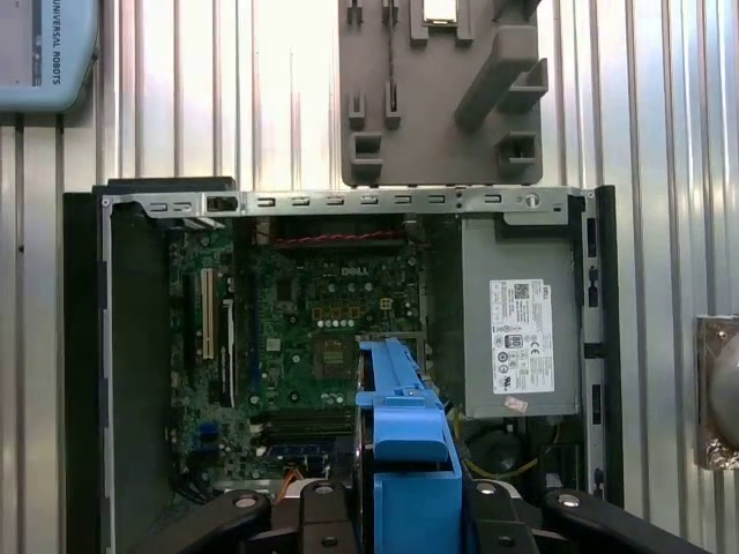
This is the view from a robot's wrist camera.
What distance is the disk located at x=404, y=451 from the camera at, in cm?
11 centimetres
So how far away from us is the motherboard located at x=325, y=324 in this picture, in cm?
45 centimetres
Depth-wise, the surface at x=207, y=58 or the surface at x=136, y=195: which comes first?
the surface at x=136, y=195
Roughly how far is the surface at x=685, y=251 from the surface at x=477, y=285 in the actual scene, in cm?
31 centimetres
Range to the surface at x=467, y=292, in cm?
31 centimetres
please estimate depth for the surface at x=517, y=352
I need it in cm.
31 centimetres
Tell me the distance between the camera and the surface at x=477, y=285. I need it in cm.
31 centimetres
